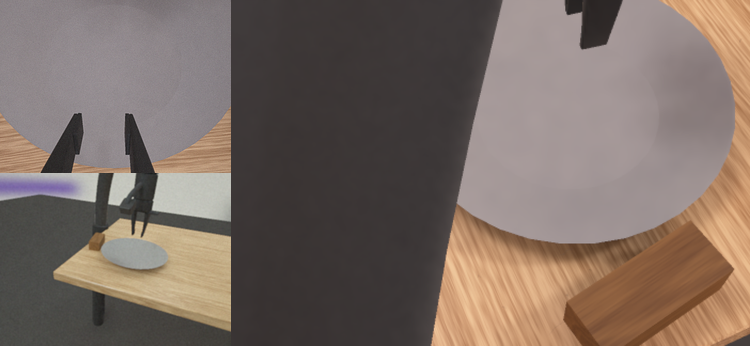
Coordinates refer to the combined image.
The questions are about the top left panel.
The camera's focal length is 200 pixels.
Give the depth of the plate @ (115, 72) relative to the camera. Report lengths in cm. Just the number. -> 20.5
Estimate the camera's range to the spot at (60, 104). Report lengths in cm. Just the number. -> 22.5
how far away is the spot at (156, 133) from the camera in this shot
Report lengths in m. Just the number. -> 0.241
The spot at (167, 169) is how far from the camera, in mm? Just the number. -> 294
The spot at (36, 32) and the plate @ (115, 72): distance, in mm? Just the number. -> 84
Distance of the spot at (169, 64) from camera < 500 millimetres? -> yes
